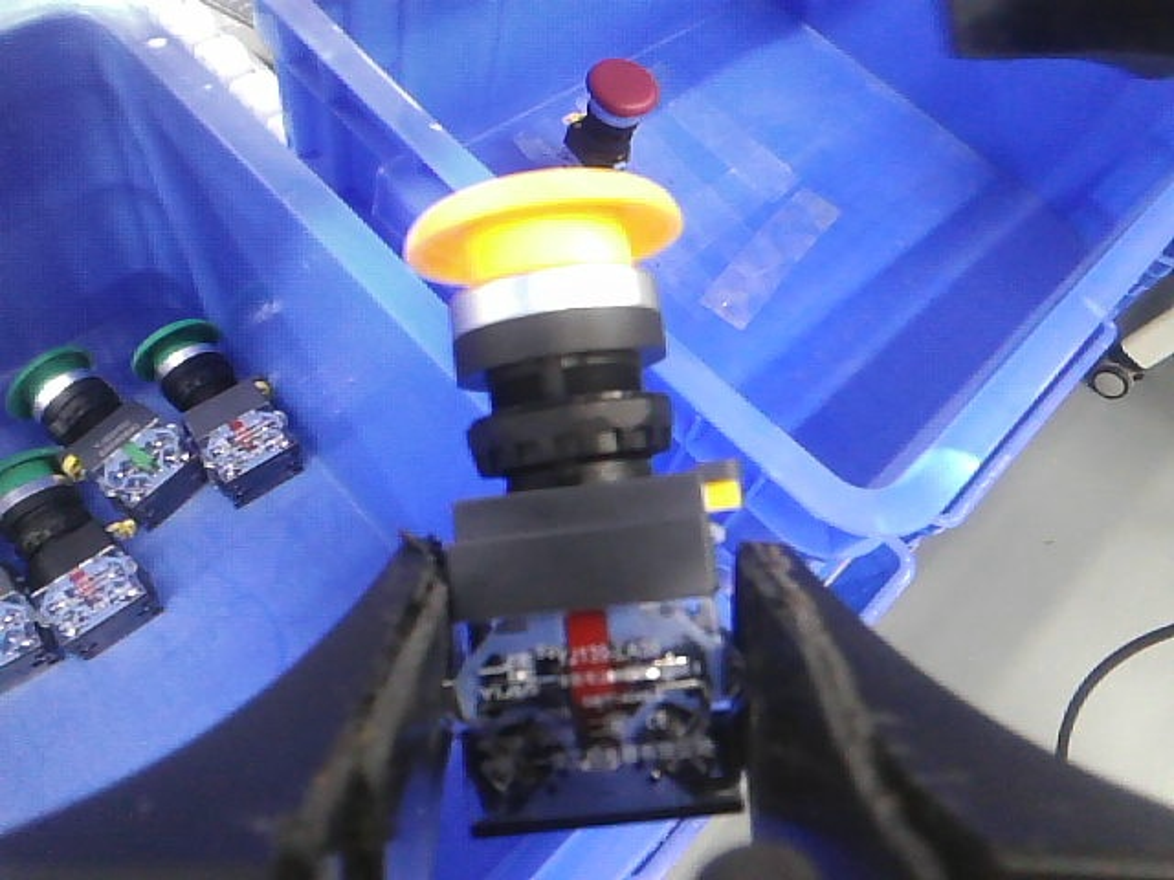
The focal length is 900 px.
Work out how long the yellow cap near column 547, row 219 is.
around 3.6 cm
Can you tell how far the red button near column 620, row 83 is from the camera?
around 50.0 cm
I want to know how far the blue crate near column 923, row 230 is from the camera.
around 57.2 cm
For a two-finger grasp, how wide is the yellow cap near column 547, row 219?
around 1.2 cm
I need the width of the red button near column 620, row 83.
around 3.9 cm
